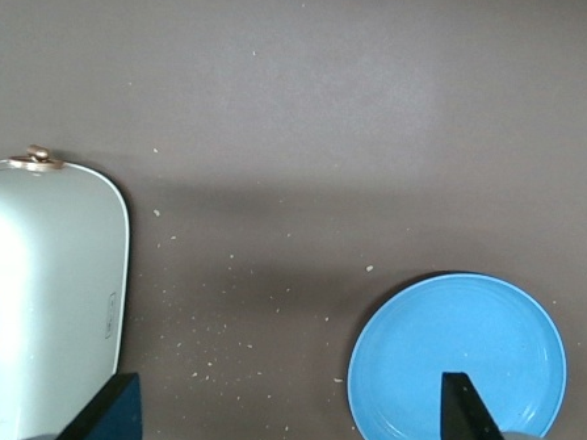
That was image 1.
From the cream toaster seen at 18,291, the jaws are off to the right as seen in the photo.
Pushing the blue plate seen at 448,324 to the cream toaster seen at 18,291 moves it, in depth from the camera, closer
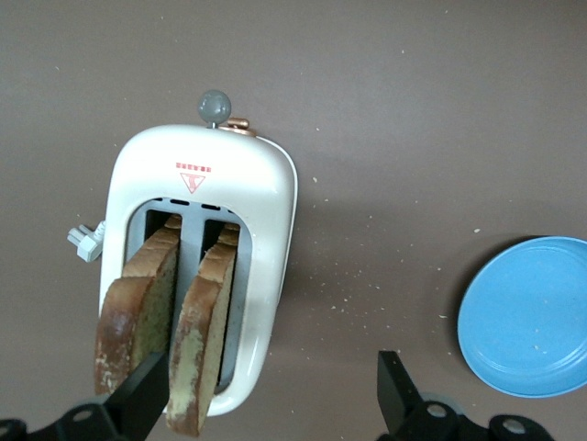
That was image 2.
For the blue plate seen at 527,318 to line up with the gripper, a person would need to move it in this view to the left.
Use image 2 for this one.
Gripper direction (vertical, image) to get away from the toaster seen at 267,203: down.
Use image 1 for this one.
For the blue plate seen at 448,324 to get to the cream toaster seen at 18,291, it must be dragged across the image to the left.
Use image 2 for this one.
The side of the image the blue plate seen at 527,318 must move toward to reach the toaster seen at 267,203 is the left.
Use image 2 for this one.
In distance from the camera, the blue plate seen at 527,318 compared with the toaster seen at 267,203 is farther.
